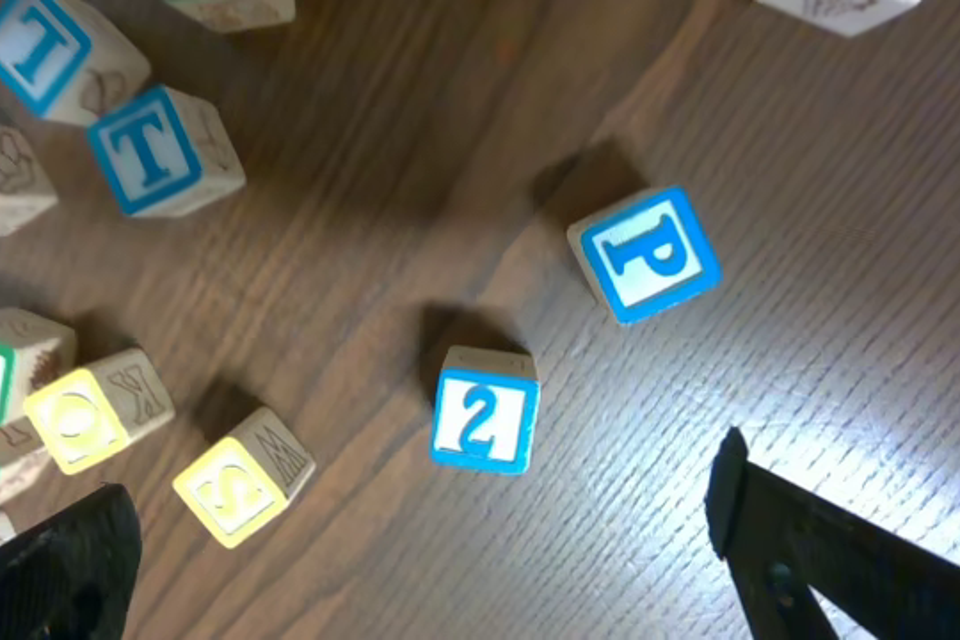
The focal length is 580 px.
grip width for the blue-faced cube @ (640, 246): 3.2cm
